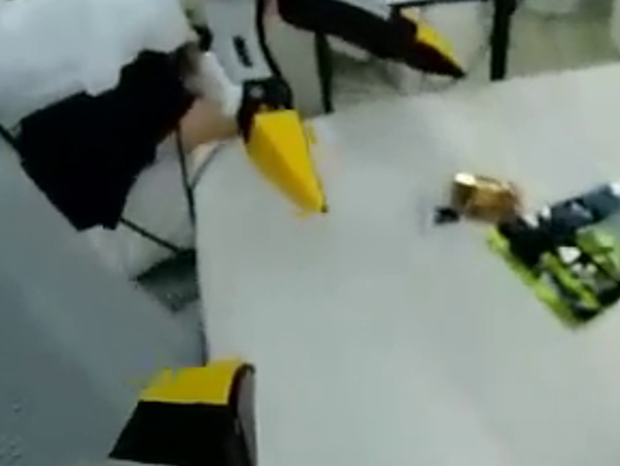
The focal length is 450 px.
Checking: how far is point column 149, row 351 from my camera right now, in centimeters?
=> 28
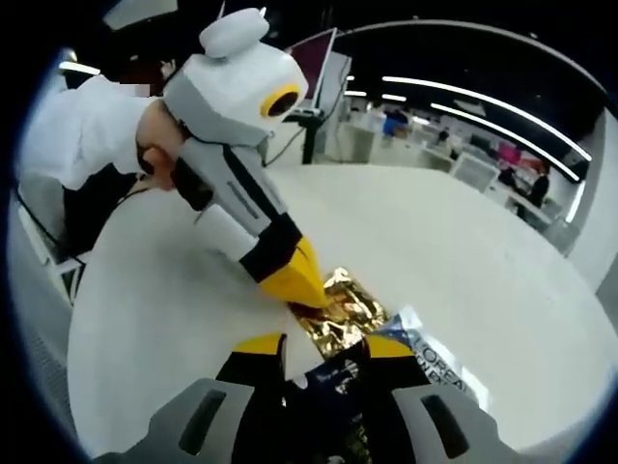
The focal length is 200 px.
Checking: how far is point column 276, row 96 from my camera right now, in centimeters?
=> 9
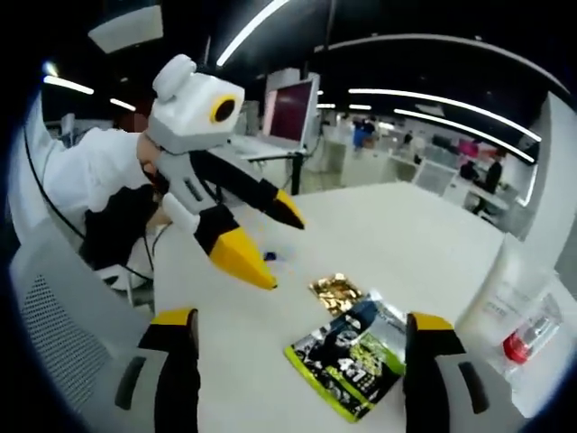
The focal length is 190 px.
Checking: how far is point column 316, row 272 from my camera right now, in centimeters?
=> 30
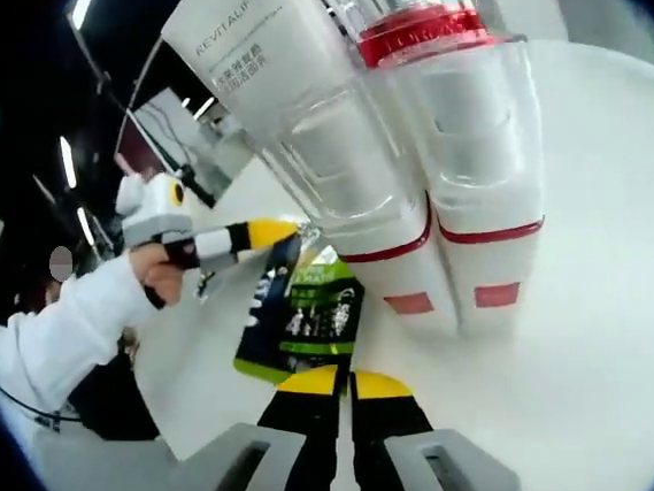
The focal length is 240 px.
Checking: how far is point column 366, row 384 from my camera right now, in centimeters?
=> 9
